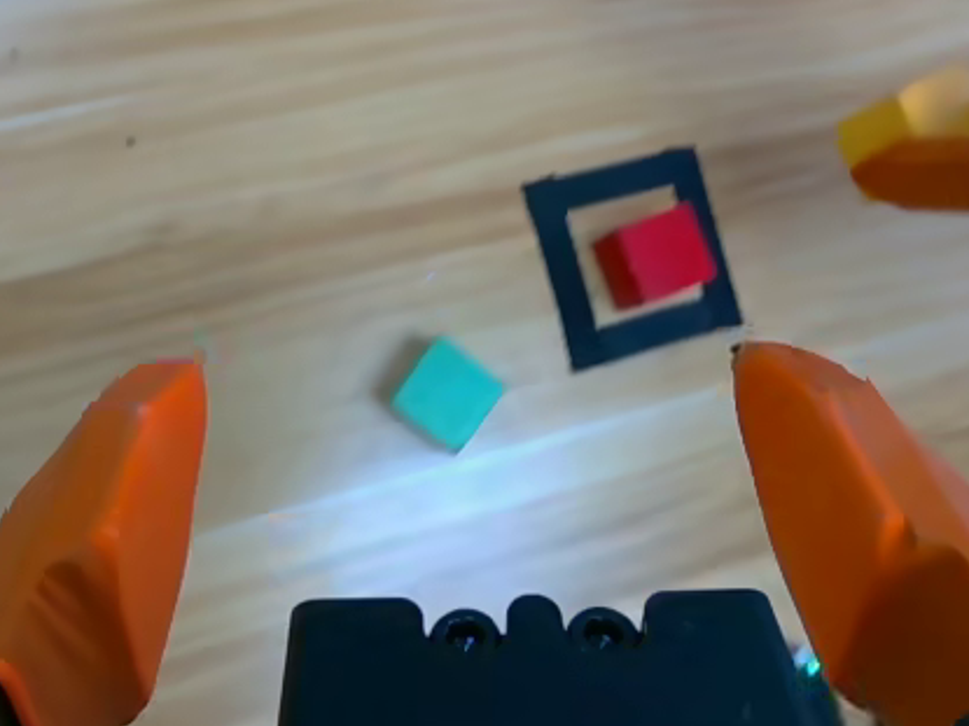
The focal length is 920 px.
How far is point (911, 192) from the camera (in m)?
0.367
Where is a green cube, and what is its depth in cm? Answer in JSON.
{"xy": [451, 391], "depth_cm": 42.4}
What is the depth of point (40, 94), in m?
0.449
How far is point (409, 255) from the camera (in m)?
0.470
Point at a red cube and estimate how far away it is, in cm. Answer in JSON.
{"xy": [654, 257], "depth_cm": 44.8}
